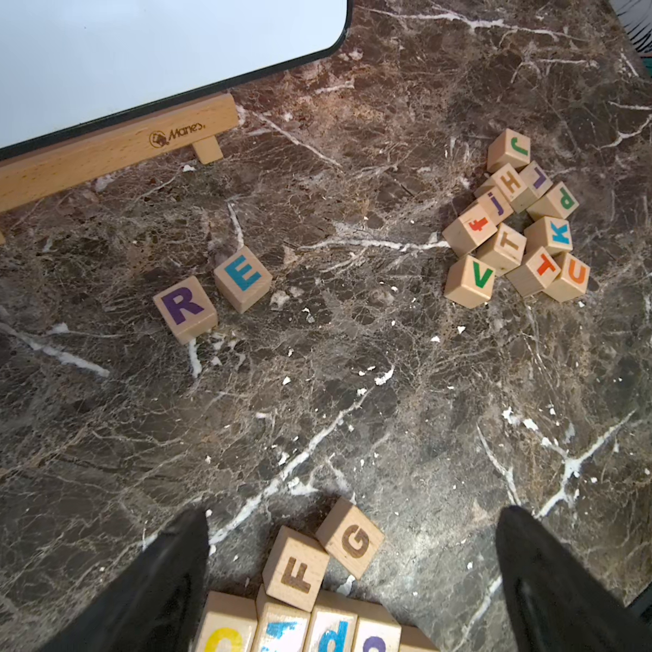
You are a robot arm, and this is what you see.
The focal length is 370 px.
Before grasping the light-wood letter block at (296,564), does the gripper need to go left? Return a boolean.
true
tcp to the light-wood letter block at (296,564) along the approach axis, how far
7.0 cm or so.
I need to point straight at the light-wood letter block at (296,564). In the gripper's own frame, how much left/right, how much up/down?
Move 3.0 cm to the left and 13.5 cm down.
